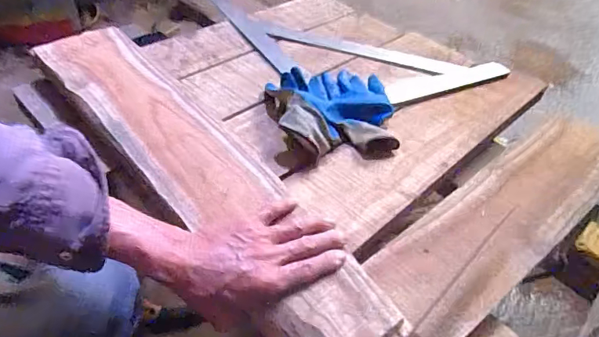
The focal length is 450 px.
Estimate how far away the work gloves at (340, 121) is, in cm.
65.8
